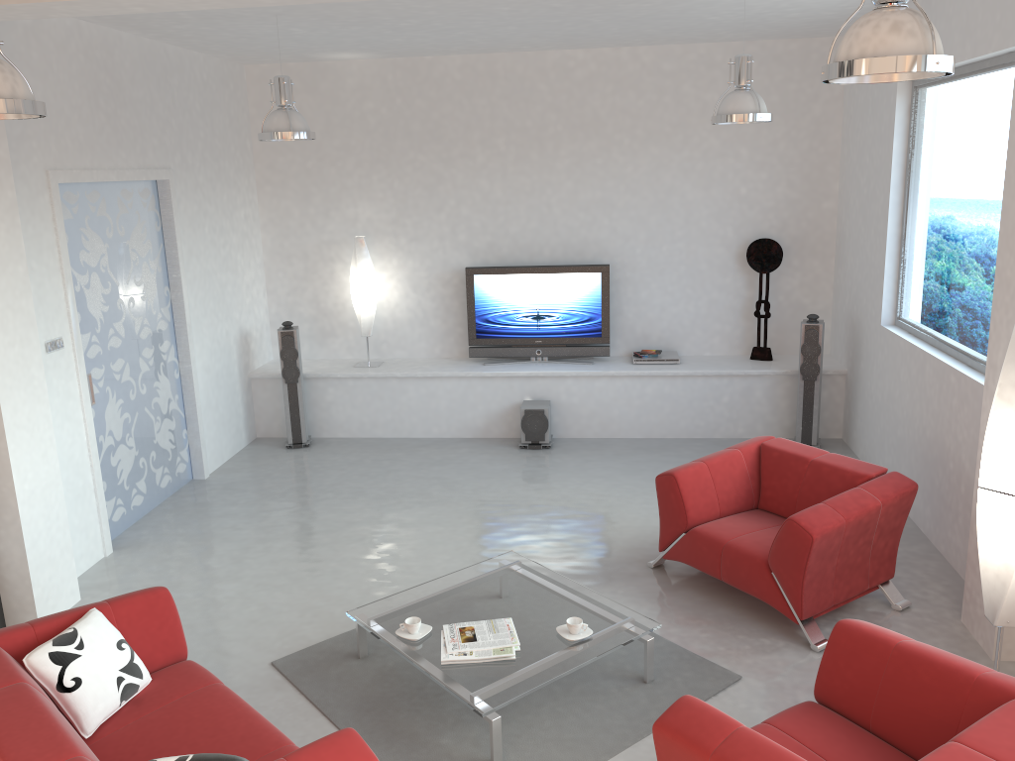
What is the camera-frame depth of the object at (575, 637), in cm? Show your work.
Edge pixels: (556, 632), (593, 631)
True size parallel to the image plane ~ 17.4 cm
Apparent size = sqrt((593 - 556)**2 + (632 - 631)**2) = 37 px
Focal length ~ 880 px
Depth = focal length * true size / apparent size = 880 * 17.4 / 37 = 413.8 cm
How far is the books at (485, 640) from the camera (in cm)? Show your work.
Edge pixels: (440, 644), (518, 637)
True size parallel to the image plane ~ 36.9 cm
Apparent size = sqrt((518 - 440)**2 + (644 - 637)**2) = 78 px
Depth = focal length * true size / apparent size = 880 * 36.9 / 78 = 416.3 cm
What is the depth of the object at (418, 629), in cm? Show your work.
Edge pixels: (401, 623), (423, 638)
True size parallel to the image plane ~ 12.6 cm
Apparent size = sqrt((423 - 401)**2 + (638 - 623)**2) = 27 px
Depth = focal length * true size / apparent size = 880 * 12.6 / 27 = 410.7 cm
